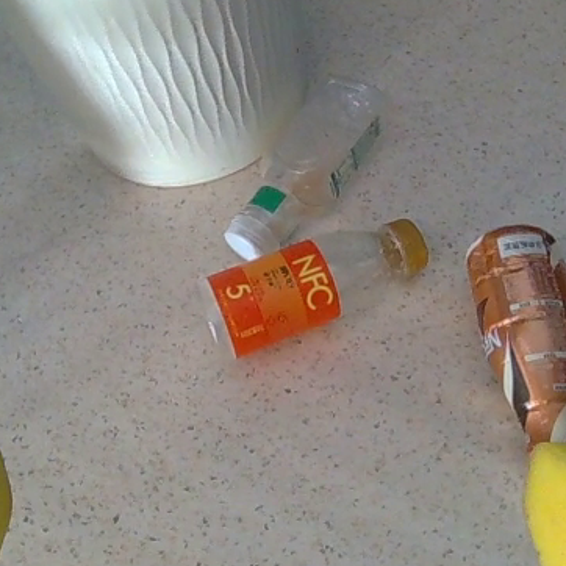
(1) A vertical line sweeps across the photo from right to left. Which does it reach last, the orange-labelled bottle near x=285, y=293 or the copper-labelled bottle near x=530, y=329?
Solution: the orange-labelled bottle
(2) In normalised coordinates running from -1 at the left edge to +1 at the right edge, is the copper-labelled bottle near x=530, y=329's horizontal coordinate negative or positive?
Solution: positive
